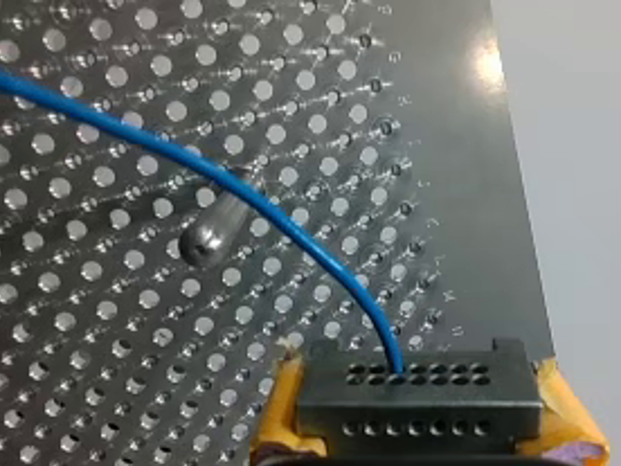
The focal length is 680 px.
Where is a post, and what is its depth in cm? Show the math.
Position in the image: (212, 239)
Opposite edges: (196, 218), (230, 244)
Apparent size = √((230 - 196)² + (244 - 218)²) = 43 px
Physical size ≈ 1.1 cm
Distance = focal length · physical size / apparent size = 680 · 1.1 / 43 = 17.4 cm
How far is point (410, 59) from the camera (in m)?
0.318
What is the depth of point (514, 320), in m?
0.360
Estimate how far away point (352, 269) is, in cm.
33.9
